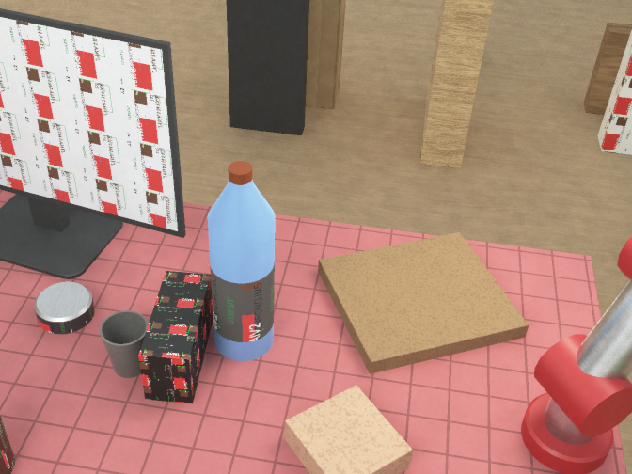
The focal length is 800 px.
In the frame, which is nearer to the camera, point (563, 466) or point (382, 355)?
point (563, 466)

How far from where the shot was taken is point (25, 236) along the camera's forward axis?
132.6cm

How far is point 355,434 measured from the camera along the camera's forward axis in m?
1.017

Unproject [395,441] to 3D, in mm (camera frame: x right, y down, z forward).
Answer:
(100, 259, 1011)

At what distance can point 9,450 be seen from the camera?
0.976 meters

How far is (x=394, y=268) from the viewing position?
1280mm

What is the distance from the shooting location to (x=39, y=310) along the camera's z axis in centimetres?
116.2

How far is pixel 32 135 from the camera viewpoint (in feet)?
3.954

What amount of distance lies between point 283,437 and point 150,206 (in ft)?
1.342

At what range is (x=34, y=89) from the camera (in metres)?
1.146

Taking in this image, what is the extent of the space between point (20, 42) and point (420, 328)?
70.3 cm

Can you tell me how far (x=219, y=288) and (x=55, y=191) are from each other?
37.4 cm

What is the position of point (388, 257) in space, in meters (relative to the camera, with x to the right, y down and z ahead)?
(0.118, 0.033, 1.300)

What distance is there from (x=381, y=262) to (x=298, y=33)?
5.501ft

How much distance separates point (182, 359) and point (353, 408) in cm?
23.2

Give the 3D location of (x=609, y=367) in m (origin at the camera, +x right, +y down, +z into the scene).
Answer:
(0.346, 0.153, 0.948)

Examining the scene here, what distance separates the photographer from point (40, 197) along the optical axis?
128.7cm

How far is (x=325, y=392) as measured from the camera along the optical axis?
1.116 m

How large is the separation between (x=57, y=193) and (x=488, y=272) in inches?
27.61
